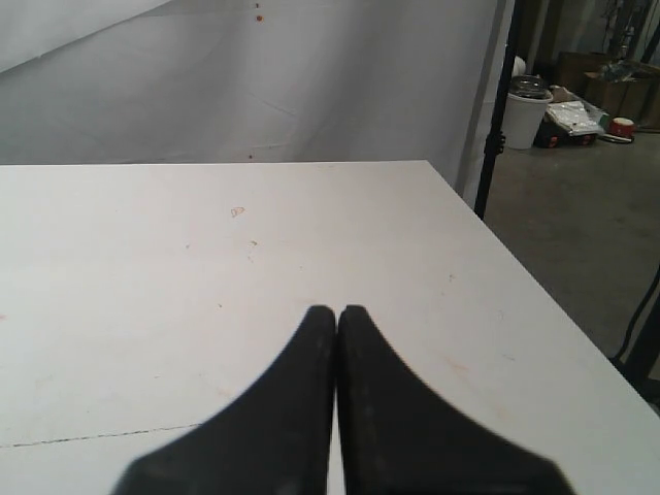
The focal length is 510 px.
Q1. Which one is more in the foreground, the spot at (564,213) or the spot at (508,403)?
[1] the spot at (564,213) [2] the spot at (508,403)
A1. 2

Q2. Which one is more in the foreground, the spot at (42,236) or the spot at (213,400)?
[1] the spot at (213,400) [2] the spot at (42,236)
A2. 1

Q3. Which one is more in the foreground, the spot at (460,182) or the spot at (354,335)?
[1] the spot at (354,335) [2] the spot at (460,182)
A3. 1

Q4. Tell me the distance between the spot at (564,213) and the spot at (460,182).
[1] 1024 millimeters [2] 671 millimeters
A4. 1

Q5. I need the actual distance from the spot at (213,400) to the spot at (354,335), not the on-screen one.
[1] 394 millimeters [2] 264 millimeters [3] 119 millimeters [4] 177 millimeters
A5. 2

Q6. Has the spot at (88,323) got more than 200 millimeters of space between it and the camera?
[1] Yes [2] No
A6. 1

